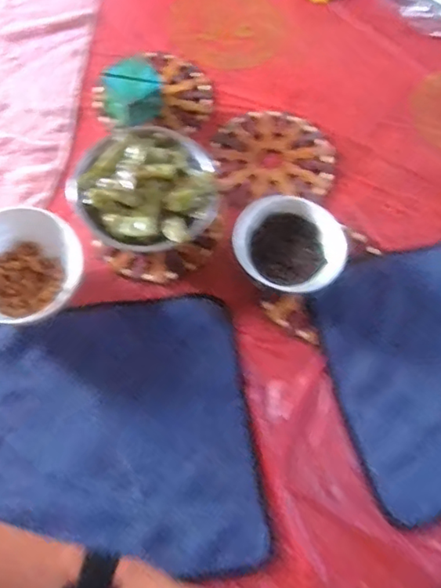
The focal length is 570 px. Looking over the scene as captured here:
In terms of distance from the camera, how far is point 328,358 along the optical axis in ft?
2.20

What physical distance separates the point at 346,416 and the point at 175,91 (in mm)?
490

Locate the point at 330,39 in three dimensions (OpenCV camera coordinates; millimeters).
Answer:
(168, -394, 860)

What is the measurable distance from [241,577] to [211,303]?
0.936ft

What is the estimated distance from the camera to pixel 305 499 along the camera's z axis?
0.61m

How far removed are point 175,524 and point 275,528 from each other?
0.334 feet

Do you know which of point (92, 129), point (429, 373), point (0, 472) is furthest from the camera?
point (92, 129)

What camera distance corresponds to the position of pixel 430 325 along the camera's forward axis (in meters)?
0.69

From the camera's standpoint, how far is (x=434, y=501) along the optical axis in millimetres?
619

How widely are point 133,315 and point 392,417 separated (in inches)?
12.29

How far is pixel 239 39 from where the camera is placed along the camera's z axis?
0.85 meters

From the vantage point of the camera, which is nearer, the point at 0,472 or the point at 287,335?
the point at 0,472

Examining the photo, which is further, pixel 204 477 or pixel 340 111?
pixel 340 111

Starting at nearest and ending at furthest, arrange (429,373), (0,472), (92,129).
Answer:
(0,472) < (429,373) < (92,129)

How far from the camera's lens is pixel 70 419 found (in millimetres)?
627

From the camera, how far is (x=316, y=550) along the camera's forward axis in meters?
0.60

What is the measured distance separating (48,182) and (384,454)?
524 millimetres

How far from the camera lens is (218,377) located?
2.106 feet

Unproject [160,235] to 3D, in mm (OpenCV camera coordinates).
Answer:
(-70, -68, 646)

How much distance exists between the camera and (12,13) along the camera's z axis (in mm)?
825

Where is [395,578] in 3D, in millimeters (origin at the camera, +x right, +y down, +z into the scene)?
(173, 282, 602)

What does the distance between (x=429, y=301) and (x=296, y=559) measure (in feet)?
1.07

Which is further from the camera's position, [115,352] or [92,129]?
[92,129]
